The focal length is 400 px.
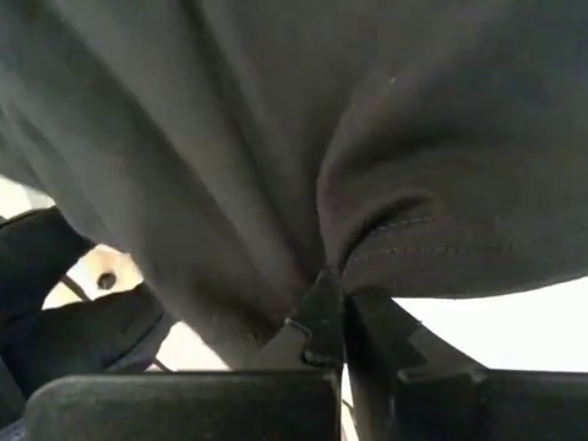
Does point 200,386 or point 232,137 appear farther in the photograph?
point 232,137

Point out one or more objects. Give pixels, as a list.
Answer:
- cloth [397, 147]

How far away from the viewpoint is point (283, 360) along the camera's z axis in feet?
0.199

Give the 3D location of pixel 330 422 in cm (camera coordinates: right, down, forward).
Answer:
(0.3, 1.8, 3.5)

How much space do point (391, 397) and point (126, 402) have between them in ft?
0.134

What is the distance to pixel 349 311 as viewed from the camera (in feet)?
0.274

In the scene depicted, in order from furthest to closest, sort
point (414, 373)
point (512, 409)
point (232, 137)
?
point (232, 137), point (414, 373), point (512, 409)

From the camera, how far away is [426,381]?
52mm

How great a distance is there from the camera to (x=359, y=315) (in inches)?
3.11

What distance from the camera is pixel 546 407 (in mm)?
34

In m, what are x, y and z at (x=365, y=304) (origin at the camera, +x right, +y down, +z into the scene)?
(0.015, 0.018, 0.083)

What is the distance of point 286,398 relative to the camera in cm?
3.4

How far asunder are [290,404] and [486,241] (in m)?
0.091

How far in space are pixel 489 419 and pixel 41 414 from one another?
1.58 inches

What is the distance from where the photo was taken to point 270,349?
0.065 meters

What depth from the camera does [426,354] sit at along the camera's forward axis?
62 millimetres

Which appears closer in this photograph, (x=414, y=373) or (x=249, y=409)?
(x=249, y=409)
